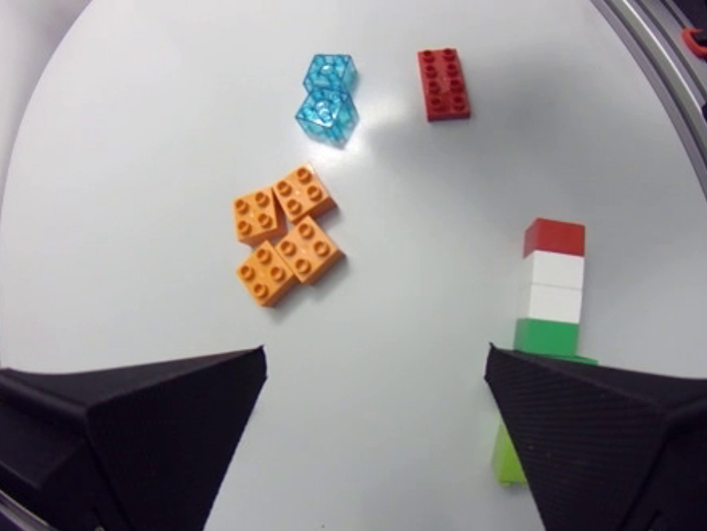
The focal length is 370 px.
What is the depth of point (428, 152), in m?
0.244
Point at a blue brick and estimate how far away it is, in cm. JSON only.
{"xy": [328, 115], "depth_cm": 24.2}
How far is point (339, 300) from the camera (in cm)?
23.7
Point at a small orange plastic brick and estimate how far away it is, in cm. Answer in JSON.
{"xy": [306, 248], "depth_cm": 22.7}
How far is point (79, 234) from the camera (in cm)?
30.0
